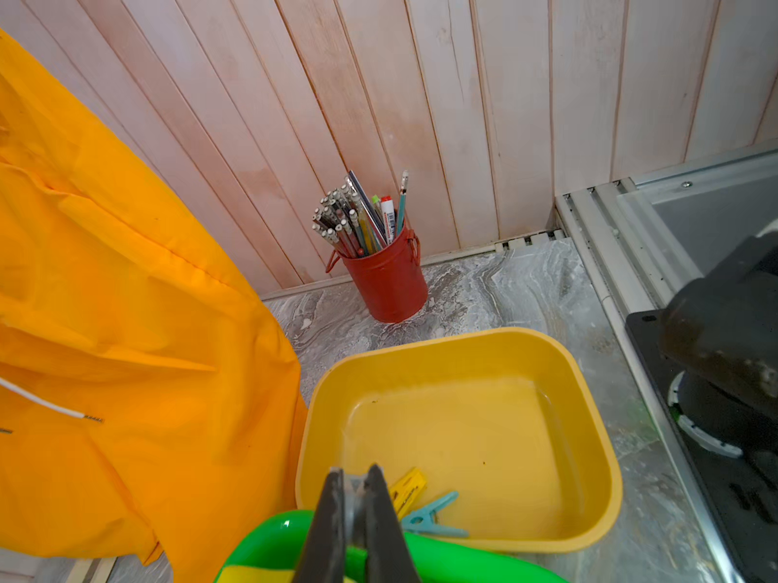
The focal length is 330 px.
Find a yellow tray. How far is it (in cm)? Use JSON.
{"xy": [451, 342], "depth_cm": 32.6}
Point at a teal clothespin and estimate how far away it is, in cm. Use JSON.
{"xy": [431, 518], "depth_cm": 28.0}
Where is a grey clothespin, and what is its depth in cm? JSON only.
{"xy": [354, 492], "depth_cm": 8.6}
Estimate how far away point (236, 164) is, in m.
0.52
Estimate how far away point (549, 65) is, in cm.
38.1
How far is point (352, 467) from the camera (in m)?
0.34
